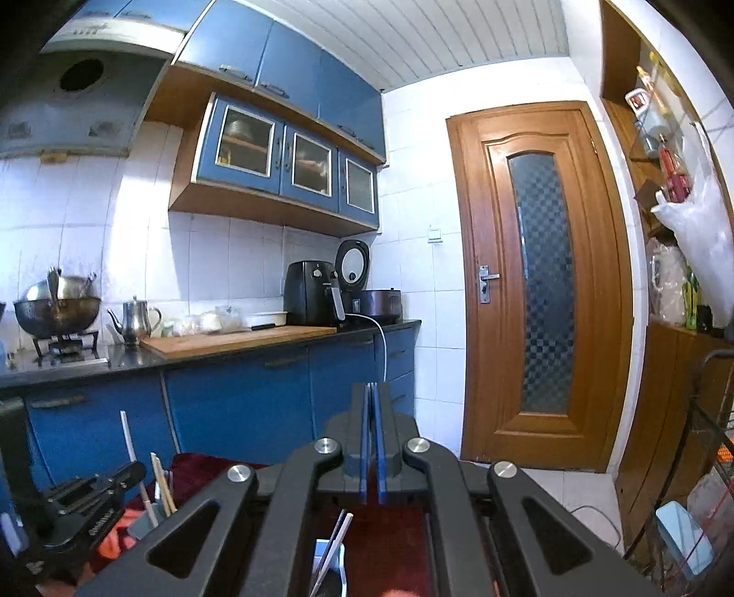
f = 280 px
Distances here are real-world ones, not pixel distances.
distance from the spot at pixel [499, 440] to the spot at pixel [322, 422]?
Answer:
Approx. 0.93m.
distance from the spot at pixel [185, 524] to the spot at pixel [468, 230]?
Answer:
Approx. 1.45m.
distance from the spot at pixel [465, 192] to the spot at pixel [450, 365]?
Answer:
Approx. 0.91m.
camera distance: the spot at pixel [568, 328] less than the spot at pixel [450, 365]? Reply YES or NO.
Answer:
YES.
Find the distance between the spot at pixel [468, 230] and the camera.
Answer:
Approx. 1.29m.
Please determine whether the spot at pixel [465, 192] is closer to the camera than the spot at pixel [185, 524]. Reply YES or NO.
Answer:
NO.
